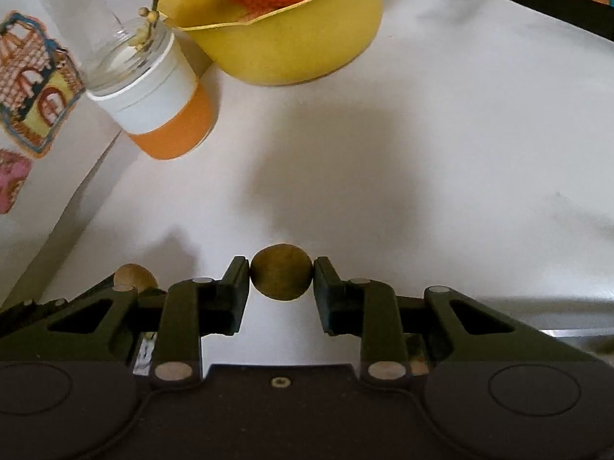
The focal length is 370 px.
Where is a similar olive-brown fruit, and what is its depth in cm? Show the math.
Position in the image: (281, 271)
Edge pixels: (281, 243), (281, 300)
Apparent size = 300 - 243 = 57 px
True size ~ 2.3 cm
Distance from the camera = focal length * true size / apparent size = 370 * 2.3 / 57 = 14.9 cm
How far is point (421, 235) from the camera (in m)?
0.206
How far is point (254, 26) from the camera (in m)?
0.225
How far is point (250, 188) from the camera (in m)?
0.270
